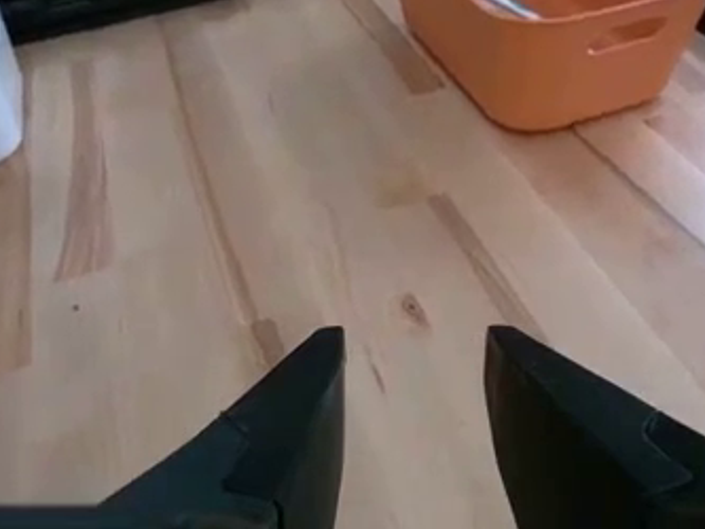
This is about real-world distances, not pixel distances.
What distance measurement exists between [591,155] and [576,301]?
110 millimetres

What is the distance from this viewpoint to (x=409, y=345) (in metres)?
0.30

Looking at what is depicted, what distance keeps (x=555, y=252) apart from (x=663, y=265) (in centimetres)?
5.0

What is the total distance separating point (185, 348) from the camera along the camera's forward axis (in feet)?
1.02

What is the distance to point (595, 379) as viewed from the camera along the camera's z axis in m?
0.09

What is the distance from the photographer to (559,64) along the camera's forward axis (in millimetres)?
356

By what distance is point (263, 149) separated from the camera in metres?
0.41

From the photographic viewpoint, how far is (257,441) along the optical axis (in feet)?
0.22

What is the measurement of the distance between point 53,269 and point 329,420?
0.32 meters

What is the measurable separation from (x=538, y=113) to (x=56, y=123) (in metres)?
0.31

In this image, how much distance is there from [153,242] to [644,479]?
329mm

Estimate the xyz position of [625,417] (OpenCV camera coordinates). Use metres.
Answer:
(0.030, 0.017, 0.075)

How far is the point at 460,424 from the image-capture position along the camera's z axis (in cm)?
27.3

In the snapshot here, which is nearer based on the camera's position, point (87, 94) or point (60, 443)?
point (60, 443)

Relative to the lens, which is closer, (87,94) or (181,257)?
(181,257)

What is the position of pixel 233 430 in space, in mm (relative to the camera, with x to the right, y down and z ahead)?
(-12, 17, 70)

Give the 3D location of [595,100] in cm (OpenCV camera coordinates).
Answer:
(13.8, -9.3, 38.5)

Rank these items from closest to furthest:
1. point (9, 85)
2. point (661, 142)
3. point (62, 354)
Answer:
point (62, 354), point (661, 142), point (9, 85)

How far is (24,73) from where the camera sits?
1.653 feet

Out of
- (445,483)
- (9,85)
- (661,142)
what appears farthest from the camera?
(9,85)

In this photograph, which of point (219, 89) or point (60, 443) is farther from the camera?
point (219, 89)

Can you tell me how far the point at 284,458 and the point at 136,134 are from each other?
1.324 ft

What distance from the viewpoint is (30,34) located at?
531mm
